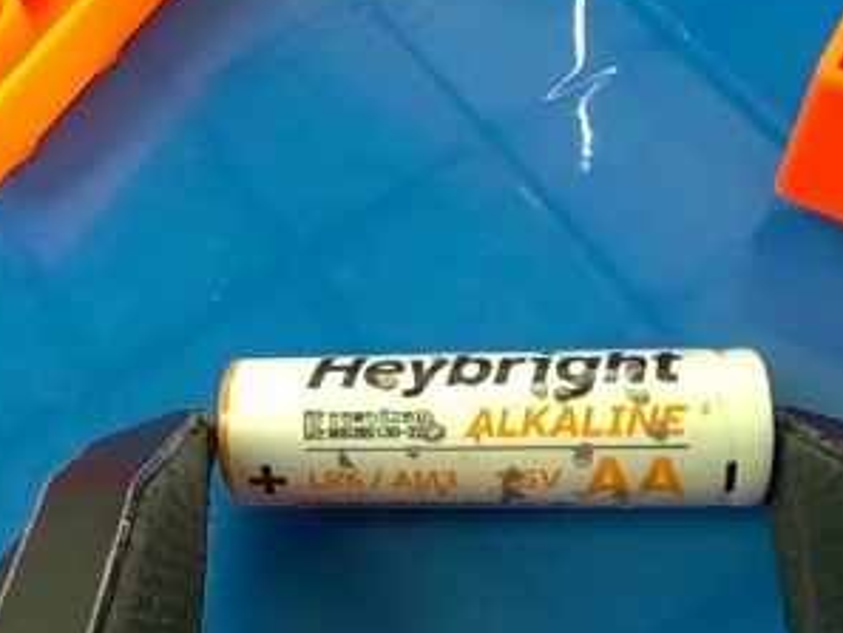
A grasp on the silver battery requires a jaw opening of about 1.4 cm.
Based on the photo, the length of the silver battery is estimated at 4.8 cm.
In this image, the depth of the silver battery is roughly 10.1 cm.
